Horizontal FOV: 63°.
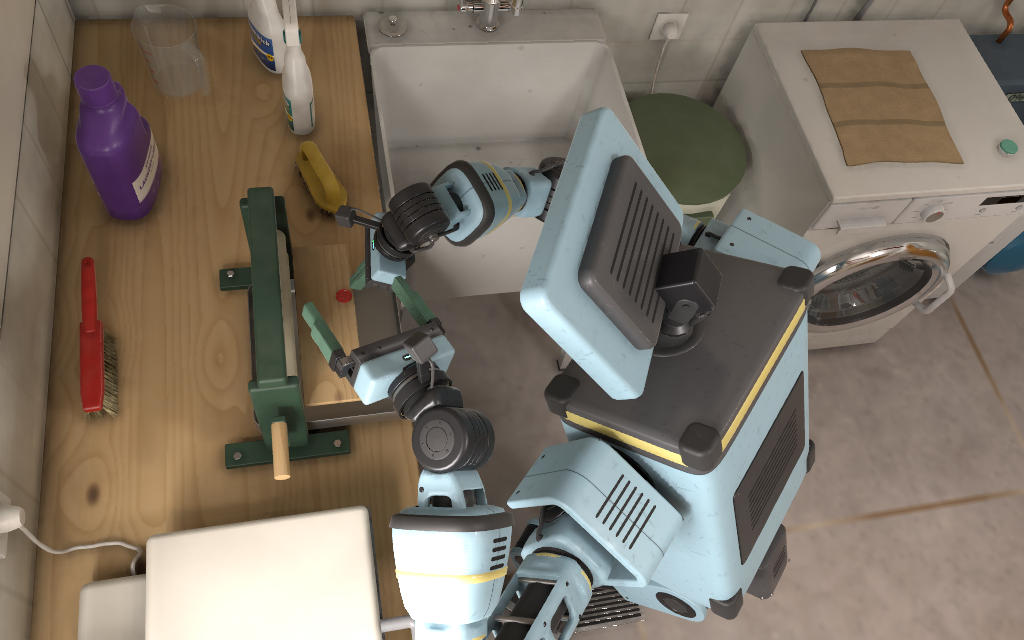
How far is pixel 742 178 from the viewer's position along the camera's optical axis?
223.3 centimetres

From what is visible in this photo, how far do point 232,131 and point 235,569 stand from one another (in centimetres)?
92.0

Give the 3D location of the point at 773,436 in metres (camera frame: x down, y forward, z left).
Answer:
(0.168, 1.201, -0.377)

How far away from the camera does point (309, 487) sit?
4.485ft

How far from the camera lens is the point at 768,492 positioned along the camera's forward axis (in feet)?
4.13

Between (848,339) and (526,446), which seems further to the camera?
(848,339)

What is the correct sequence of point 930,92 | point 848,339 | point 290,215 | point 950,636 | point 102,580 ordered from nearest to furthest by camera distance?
point 102,580 → point 290,215 → point 930,92 → point 950,636 → point 848,339

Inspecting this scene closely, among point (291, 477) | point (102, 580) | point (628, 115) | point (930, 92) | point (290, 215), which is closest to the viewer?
point (102, 580)

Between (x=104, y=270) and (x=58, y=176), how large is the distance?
8.51 inches

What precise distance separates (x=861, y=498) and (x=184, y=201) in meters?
2.00

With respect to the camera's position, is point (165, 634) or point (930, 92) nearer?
point (165, 634)

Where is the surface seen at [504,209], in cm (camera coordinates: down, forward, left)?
(-16.8, 126.7, 1.1)

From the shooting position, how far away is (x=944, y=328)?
2.79m

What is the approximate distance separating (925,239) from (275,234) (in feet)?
5.29

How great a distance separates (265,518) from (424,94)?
43.25 inches

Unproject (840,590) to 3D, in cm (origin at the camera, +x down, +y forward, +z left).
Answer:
(74.5, 229.7, -90.4)

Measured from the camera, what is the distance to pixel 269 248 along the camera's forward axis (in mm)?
1256

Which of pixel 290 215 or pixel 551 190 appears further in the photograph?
pixel 290 215

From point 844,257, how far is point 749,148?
1.226ft

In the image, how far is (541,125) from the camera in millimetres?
2164

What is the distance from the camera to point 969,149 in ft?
6.51

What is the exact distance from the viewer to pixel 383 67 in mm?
1901

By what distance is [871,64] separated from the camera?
207.7 centimetres
